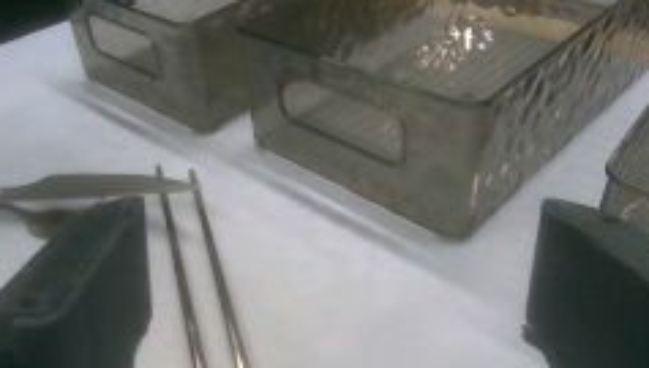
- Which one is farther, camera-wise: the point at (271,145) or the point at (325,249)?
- The point at (271,145)
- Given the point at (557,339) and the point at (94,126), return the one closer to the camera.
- The point at (557,339)
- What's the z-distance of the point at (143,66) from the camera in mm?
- 388 mm
